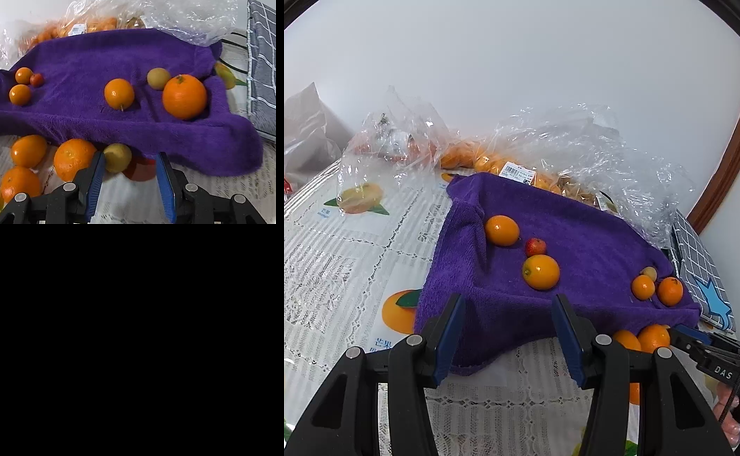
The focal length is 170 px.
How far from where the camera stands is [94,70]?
0.24 metres

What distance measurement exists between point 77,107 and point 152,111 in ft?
0.29

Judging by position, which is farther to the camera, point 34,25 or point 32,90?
point 34,25

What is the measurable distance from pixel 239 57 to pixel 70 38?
1.033ft

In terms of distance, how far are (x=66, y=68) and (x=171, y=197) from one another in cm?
25.3

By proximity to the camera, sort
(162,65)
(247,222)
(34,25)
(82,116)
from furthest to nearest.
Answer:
(34,25), (162,65), (82,116), (247,222)

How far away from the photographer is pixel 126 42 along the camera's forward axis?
10.50 inches

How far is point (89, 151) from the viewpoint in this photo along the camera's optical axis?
0.12 metres

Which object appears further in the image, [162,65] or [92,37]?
[92,37]

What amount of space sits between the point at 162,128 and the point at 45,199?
0.286ft

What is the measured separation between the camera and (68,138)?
138mm

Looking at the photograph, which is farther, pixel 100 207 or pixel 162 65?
pixel 162 65

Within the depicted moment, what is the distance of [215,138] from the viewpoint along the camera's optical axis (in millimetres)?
107

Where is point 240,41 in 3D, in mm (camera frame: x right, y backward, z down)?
(208, -264, -140)

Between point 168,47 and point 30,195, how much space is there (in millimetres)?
261

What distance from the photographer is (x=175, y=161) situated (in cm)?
13.1

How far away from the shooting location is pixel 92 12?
342mm

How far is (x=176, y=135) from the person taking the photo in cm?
11.4

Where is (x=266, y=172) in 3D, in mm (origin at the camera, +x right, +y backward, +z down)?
(117, -109, 54)

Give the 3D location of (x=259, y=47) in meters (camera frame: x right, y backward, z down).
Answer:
(0.177, -0.178, -0.092)

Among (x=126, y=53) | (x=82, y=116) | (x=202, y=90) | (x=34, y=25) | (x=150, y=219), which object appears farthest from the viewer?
(x=34, y=25)

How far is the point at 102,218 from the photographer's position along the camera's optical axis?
106mm

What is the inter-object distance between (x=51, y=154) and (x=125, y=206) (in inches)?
3.64
